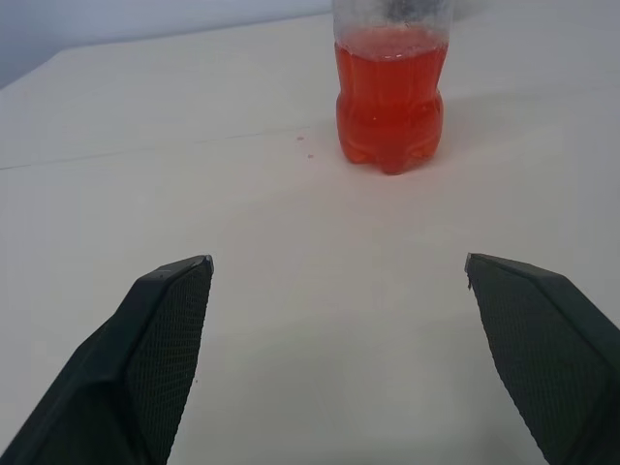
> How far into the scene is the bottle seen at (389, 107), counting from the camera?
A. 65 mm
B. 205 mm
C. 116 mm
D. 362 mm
B.
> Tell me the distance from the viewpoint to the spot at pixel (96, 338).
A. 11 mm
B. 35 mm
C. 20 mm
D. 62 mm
D.
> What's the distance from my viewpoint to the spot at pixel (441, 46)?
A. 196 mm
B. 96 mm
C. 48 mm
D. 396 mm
A.
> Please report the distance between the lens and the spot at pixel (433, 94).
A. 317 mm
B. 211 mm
B.
